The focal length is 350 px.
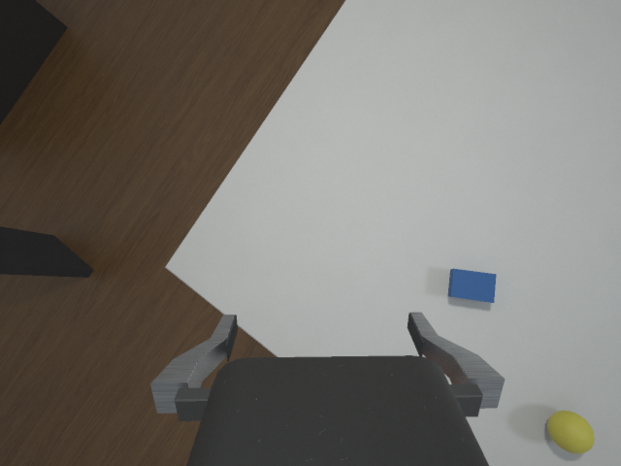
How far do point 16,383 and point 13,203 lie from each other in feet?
2.817

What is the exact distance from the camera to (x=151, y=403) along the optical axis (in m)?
1.422

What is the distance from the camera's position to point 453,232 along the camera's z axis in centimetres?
44.1

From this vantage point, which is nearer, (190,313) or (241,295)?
(241,295)

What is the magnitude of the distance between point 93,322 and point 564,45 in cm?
180.0

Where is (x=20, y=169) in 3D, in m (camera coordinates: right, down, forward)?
(-1.463, -0.321, 1.755)

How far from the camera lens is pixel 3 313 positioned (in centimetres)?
164.0

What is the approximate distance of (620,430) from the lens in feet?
1.230

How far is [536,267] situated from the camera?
1.364 ft

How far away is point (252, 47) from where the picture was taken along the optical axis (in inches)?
62.58

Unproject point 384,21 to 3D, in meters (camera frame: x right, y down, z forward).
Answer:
(0.108, -0.307, 0.505)

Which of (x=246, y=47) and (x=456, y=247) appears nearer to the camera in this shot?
(x=456, y=247)

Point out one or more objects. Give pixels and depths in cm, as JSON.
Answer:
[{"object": "ball", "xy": [571, 432], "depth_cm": 35.2}, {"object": "block", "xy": [472, 285], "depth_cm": 40.7}]

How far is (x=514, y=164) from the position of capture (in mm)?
439

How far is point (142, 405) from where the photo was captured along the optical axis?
1.429m

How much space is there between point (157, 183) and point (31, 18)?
3.478 ft

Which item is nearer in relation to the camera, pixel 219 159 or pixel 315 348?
pixel 315 348

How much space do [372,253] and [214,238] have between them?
227mm
